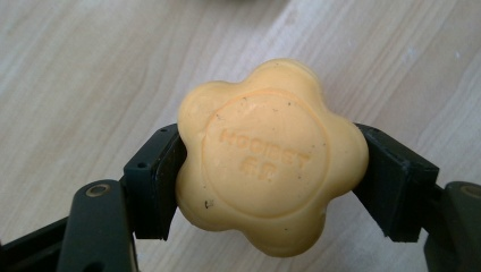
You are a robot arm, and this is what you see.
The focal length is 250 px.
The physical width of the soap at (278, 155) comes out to 5 centimetres.
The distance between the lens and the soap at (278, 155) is 6 centimetres.
